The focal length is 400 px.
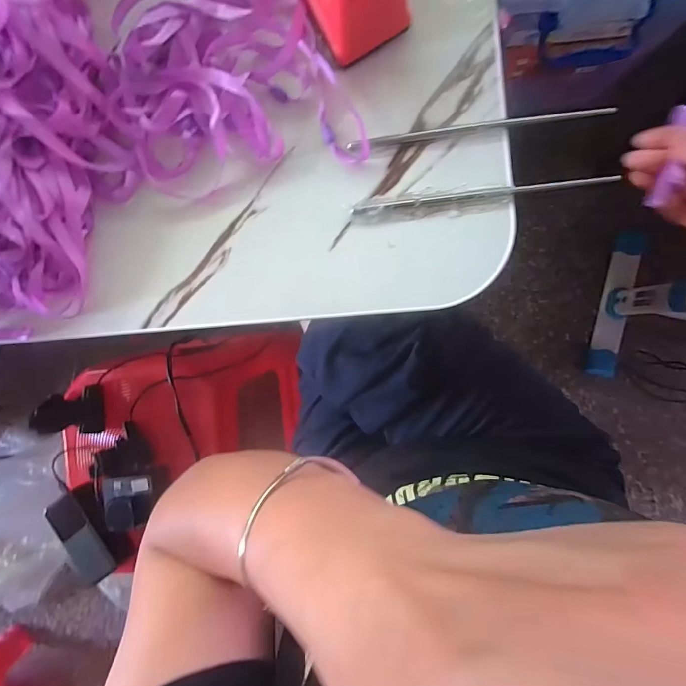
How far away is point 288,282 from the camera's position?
31.4 centimetres

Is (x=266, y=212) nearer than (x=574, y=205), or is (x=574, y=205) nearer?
(x=266, y=212)

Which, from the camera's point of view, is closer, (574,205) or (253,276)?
(253,276)

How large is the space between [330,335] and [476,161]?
0.200 metres

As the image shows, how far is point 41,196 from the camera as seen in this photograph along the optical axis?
0.948ft

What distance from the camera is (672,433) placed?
0.962 metres

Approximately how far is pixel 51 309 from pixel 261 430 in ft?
2.043

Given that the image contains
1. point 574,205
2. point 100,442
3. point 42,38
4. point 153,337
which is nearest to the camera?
point 42,38

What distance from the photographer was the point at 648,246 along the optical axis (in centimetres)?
86.4

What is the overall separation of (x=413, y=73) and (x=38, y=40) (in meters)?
0.274

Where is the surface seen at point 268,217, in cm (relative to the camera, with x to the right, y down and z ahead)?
(-6.0, -10.0, 30.9)

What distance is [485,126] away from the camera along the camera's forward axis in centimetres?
28.7

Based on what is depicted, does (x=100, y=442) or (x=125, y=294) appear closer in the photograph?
(x=125, y=294)

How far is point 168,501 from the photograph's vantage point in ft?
0.789

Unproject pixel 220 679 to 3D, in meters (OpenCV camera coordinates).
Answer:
(-0.058, 0.157, 0.193)

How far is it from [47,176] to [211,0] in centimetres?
18.4

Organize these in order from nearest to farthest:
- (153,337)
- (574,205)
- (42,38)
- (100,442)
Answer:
(42,38) → (100,442) → (574,205) → (153,337)

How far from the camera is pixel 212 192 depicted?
12.25 inches

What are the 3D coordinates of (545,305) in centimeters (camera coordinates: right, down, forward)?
(46.8, -9.0, 95.0)

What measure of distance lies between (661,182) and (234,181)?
1.047ft

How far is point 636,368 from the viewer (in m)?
0.941

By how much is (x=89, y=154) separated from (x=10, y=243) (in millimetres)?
95

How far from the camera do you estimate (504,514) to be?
0.775 feet
